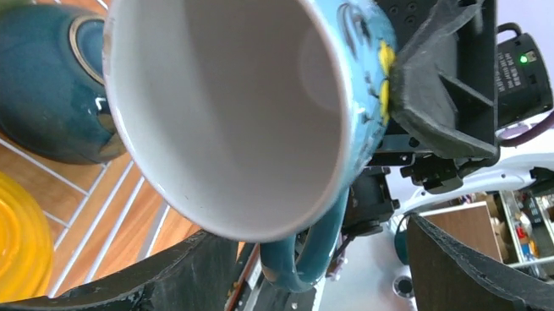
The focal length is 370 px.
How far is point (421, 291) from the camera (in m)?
0.120
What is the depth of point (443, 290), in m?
0.100
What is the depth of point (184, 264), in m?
0.090
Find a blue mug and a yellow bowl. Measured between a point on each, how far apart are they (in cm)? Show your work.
Blue mug: pixel (248, 63), depth ~ 14.5 cm
Yellow bowl: pixel (6, 242), depth ~ 18.5 cm
Difference in the image plane ~ 15.5 cm
Depth difference = 18.5 - 14.5 = 4.0 cm
Straight-line distance = sqrt(difference in the image plane**2 + depth difference**2) = sqrt(15.5**2 + 4.0**2) = 16.0 cm
